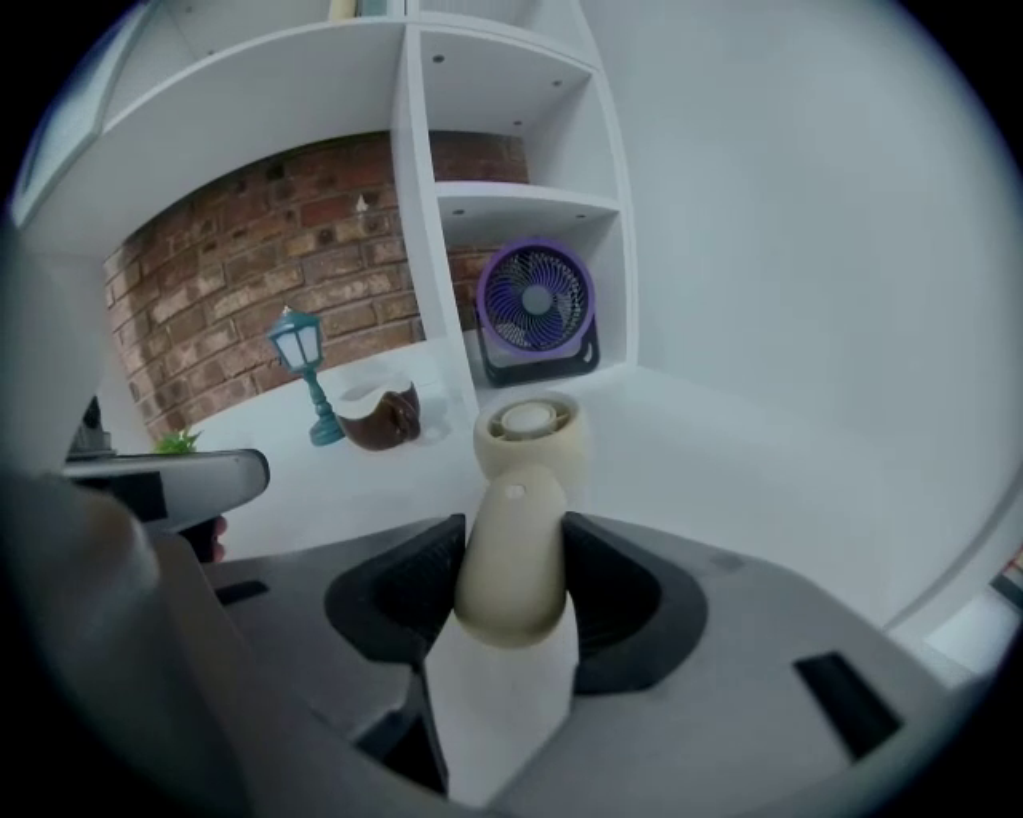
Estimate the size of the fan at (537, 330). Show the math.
Actual size ≈ 18.9 cm
Edge pixels: (524, 240), (545, 379)
Apparent size = √((545 - 524)² + (379 - 240)²) = 141 px
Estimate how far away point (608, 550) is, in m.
0.07
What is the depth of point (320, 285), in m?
0.39
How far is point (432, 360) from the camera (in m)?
0.45
